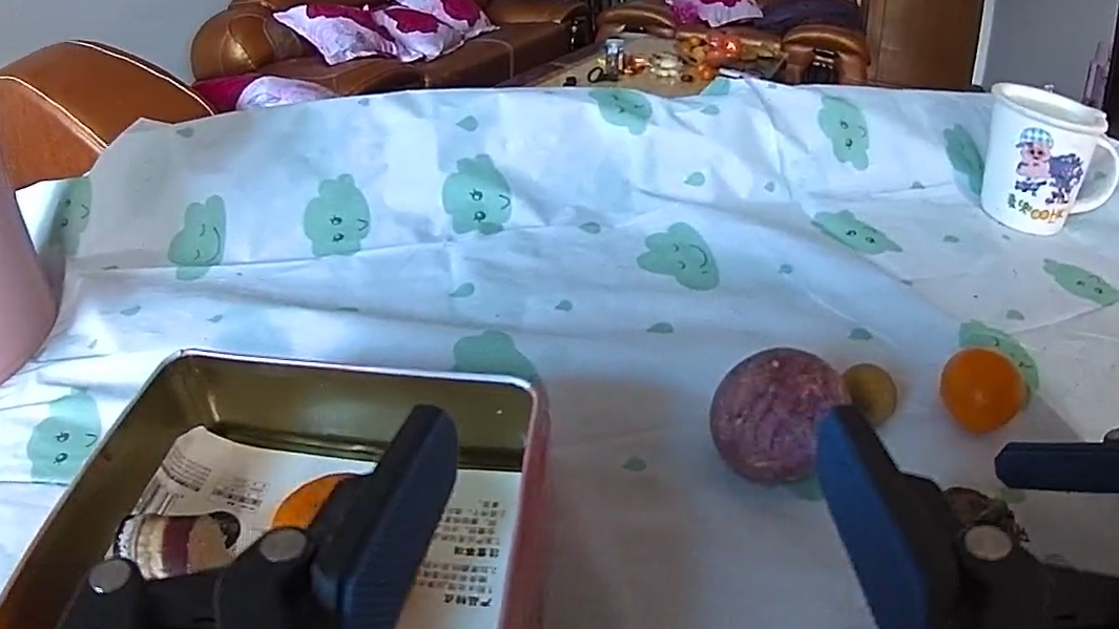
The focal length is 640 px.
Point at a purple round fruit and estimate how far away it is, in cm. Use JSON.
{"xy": [771, 402], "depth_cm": 20.2}
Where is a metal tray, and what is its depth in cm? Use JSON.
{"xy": [293, 406], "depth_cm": 20.9}
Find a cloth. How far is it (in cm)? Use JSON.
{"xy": [608, 246], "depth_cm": 37.6}
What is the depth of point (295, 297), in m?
0.31
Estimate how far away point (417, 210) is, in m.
0.39
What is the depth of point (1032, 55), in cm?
301.5
